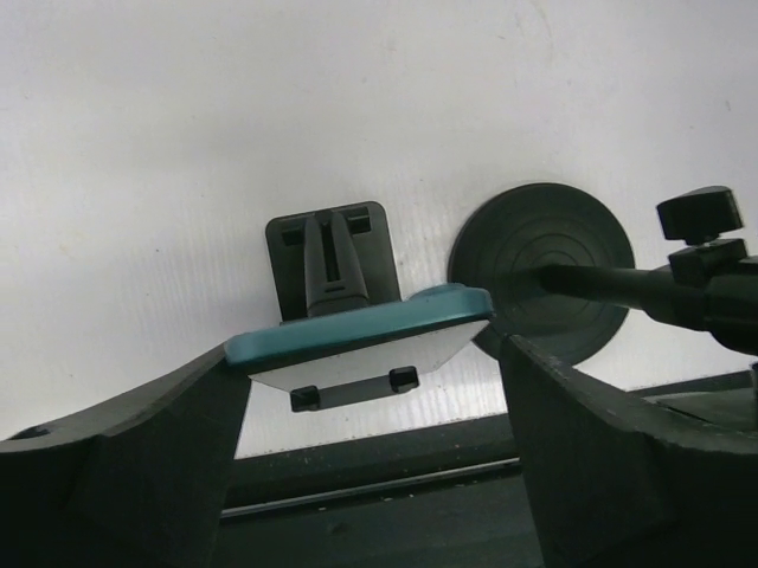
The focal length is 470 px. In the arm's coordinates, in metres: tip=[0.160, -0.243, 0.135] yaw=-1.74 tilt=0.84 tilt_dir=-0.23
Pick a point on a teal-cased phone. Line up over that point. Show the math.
Teal-cased phone: at (355, 326)
Where the gripper would land: (376, 344)
Gap right in the picture ≈ -0.007 m
Gap up in the picture ≈ 0.010 m
Picture right, in the arm's axes = (cos(yaw), sin(yaw)) = (cos(-1.74), sin(-1.74)) = (-0.168, -0.986)
Picture up, in the arm's axes = (-sin(yaw), cos(yaw)) = (0.986, -0.168)
Move = gap right × picture right + gap up × picture up = -0.007 × (-0.168, -0.986) + 0.010 × (0.986, -0.168) = (0.011, 0.005) m
Target = tip + move = (0.160, -0.243) + (0.011, 0.005) = (0.171, -0.238) m
Length of the move = √(0.011² + 0.005²) = 0.012 m
Lined up before moving (within 0.02 m)? 0.012 < 0.02, so yes
